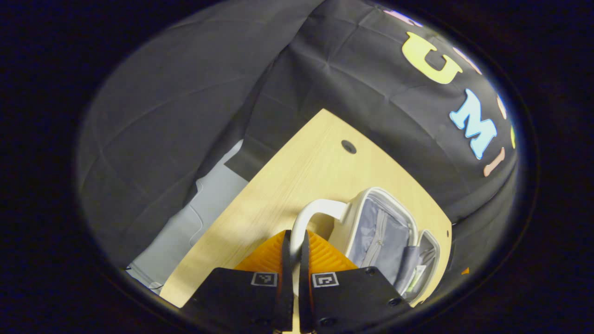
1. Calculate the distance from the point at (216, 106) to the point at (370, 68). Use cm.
79 cm
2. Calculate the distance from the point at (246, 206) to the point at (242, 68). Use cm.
68 cm
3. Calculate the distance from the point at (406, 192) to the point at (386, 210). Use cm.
33 cm
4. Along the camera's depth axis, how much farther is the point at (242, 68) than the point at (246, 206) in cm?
24 cm
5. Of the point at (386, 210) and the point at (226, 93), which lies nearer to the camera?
The point at (386, 210)
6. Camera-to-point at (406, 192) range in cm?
49 cm
